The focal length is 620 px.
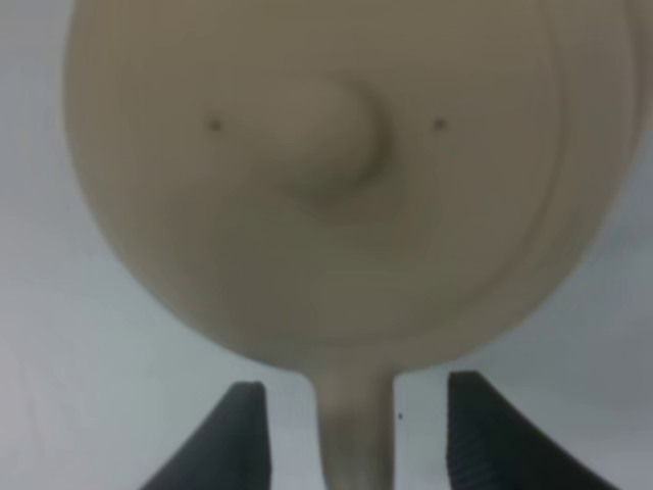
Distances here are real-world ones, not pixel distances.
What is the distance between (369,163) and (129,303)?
0.078 m

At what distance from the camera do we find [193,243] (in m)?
0.143

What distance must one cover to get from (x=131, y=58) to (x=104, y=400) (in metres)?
0.097

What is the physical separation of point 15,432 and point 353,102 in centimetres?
14.1

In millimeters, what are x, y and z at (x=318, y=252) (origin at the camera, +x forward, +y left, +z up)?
(139, 2, -1)

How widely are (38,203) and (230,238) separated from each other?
55 millimetres

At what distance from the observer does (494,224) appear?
0.133 m

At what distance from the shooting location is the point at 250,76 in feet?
0.434

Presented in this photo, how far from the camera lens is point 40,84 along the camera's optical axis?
0.489 ft

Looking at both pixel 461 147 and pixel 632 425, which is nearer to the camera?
pixel 461 147

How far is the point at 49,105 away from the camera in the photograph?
151mm

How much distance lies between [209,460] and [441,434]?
0.306 feet

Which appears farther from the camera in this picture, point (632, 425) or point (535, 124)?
point (632, 425)

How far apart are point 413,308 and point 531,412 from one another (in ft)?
0.159

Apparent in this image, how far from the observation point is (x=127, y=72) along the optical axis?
0.135m

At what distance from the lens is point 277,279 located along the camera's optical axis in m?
0.142

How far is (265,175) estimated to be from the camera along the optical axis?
13.7 cm

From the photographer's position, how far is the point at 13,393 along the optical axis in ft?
0.593

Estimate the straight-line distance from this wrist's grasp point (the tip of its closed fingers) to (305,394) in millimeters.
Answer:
51

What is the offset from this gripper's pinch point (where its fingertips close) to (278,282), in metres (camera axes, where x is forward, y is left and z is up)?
(0.022, 0.014, 0.022)

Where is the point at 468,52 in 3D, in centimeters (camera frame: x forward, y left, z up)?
(12.6, -2.8, 3.9)

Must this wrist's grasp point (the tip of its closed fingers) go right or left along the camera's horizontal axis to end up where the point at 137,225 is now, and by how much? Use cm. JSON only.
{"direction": "left", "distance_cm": 4.7}

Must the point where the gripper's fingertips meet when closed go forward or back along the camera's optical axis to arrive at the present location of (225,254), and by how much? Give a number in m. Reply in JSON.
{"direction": "forward", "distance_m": 0.022}

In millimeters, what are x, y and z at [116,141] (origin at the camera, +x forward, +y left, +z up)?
(139, 47, 23)
